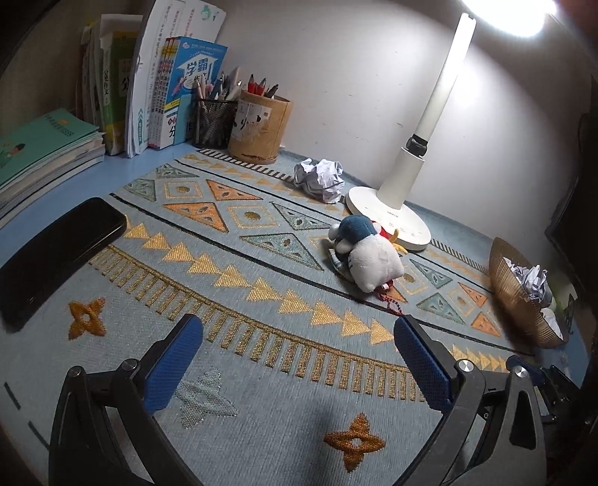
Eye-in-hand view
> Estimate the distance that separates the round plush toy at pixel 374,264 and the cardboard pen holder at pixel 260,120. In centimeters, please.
I get 28.3 cm.
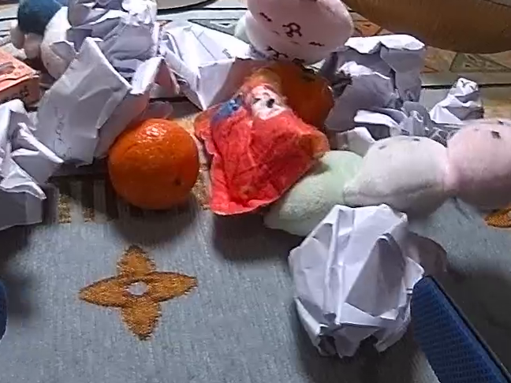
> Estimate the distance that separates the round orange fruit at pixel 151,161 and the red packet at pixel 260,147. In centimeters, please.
I get 4.5 cm.
